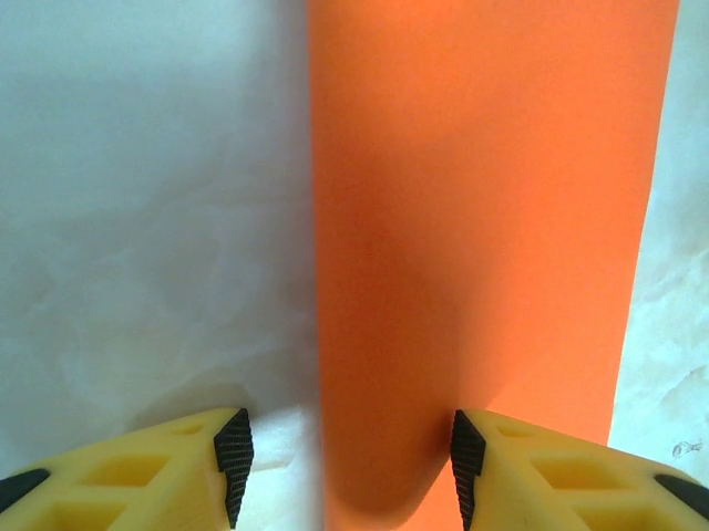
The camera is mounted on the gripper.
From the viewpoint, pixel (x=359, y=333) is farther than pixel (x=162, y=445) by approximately 0.02m.
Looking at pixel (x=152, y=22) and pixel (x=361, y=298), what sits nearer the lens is pixel (x=152, y=22).
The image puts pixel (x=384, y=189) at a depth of 0.09m.
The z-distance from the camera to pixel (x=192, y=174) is 0.08m.
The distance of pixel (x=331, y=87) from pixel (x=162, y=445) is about 0.07m.
